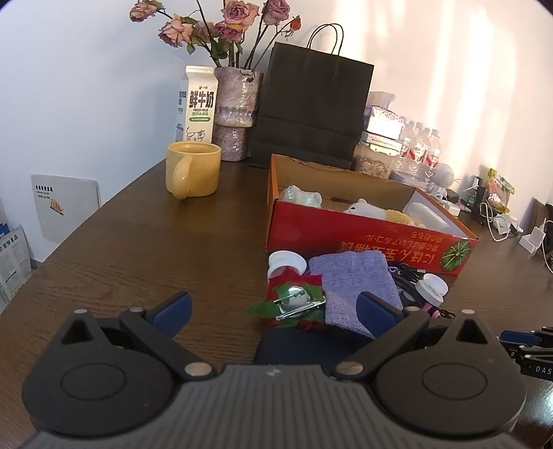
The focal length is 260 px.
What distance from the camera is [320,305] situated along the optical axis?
197 millimetres

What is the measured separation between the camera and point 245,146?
648 mm

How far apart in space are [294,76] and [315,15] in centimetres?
24.6

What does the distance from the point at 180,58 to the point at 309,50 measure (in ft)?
1.22

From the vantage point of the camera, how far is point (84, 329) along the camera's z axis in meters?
0.07

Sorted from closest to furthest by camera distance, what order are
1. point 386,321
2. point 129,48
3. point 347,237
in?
point 386,321 < point 347,237 < point 129,48

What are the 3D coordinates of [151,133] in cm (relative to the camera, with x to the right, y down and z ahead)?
(-38.6, -30.4, 70.2)

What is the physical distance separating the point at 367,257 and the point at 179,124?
1.688 ft

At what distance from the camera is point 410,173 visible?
2.325 feet

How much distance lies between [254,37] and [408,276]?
0.69 metres

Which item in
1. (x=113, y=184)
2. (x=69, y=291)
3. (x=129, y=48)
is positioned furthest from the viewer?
(x=113, y=184)

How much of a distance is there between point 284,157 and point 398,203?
0.904ft

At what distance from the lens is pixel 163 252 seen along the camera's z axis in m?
0.28

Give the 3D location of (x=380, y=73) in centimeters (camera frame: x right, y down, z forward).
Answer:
(31.1, -46.4, 61.5)

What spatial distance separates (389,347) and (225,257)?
247mm

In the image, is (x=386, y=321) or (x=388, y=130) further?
(x=388, y=130)

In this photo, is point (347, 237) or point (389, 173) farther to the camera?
point (389, 173)

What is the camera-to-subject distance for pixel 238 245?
0.32 meters

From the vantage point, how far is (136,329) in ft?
0.24

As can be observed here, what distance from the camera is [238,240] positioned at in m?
0.33

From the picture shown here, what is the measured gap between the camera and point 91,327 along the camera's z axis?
0.07 meters

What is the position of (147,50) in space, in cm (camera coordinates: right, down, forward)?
(-38.6, -54.7, 56.9)

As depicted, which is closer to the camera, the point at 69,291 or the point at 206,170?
the point at 69,291
